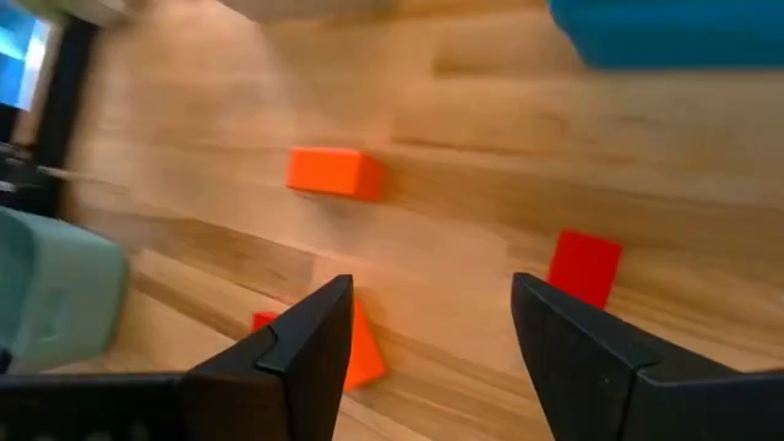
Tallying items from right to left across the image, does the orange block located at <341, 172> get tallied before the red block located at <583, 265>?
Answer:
no
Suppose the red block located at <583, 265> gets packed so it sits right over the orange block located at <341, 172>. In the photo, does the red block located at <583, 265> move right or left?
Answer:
left
